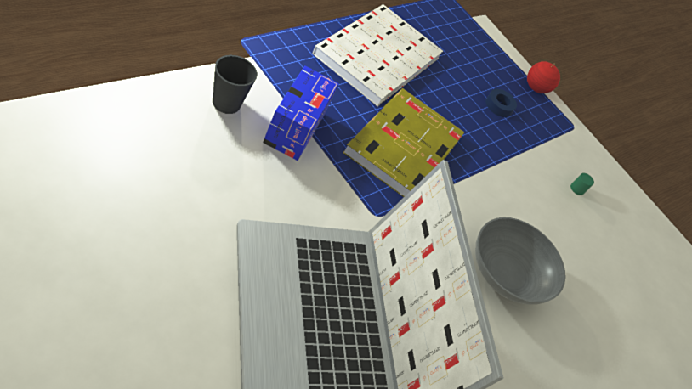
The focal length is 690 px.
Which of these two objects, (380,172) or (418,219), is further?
(380,172)

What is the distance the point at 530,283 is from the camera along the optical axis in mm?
1149

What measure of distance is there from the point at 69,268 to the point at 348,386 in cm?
39.5

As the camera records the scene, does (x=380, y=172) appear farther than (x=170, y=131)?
Yes

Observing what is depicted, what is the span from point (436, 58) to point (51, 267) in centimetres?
86.8

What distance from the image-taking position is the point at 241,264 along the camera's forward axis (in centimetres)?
97.2

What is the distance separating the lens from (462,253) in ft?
2.89

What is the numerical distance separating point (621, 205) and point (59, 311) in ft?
3.39

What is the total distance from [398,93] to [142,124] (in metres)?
0.48

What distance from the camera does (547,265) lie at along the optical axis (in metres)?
1.16

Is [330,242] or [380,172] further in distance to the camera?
[380,172]

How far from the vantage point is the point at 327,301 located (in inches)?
38.71

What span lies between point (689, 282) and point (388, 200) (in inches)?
23.82

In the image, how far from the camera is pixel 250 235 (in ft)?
3.30

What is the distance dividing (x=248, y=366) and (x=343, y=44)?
0.68m

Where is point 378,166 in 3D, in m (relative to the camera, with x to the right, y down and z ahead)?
(0.055, -0.046, 1.165)

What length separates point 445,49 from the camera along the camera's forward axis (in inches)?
57.92

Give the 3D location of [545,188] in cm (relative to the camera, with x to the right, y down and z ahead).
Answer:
(37.7, -1.0, 131.3)

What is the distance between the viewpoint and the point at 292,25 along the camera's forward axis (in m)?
2.40

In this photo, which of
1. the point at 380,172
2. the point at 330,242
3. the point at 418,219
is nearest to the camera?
the point at 418,219

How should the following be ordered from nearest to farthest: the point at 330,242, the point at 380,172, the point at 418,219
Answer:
the point at 418,219 → the point at 330,242 → the point at 380,172

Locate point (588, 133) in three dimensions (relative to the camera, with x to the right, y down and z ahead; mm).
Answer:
(513, -128, 1468)

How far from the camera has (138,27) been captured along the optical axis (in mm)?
2135
